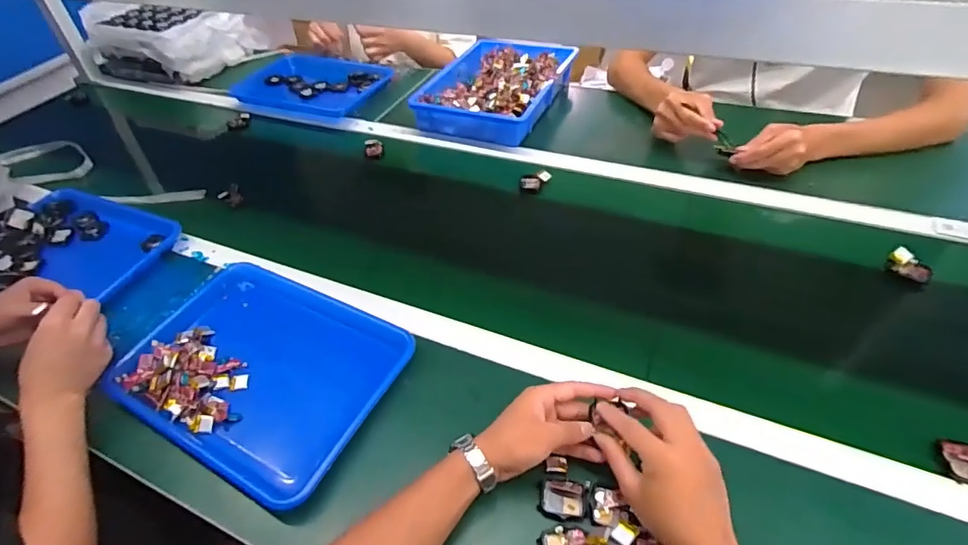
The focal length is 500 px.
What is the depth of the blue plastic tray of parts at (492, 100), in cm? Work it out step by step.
Endpoints: (417, 127), (576, 49)
Real span ~ 38.5 cm
Apparent span = sqrt((576 - 417)**2 + (127 - 49)**2) = 177 px
Depth = focal length * real span / apparent span = 500 * 38.5 / 177 = 108.8 cm
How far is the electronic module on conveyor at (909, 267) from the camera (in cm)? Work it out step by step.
Endpoints: (888, 255), (931, 277)
Real span ~ 6.4 cm
Apparent span = sqrt((931 - 888)**2 + (277 - 255)**2) = 48 px
Depth = focal length * real span / apparent span = 500 * 6.4 / 48 = 66.7 cm
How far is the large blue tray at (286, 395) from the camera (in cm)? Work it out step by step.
Endpoints: (173, 312), (350, 441)
Real span ~ 28.2 cm
Apparent span = sqrt((350 - 173)**2 + (441 - 312)**2) = 219 px
Depth = focal length * real span / apparent span = 500 * 28.2 / 219 = 64.4 cm
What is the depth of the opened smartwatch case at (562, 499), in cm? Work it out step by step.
Endpoints: (539, 501), (585, 501)
Real span ~ 4.6 cm
Apparent span = 585 - 539 = 46 px
Depth = focal length * real span / apparent span = 500 * 4.6 / 46 = 50.0 cm
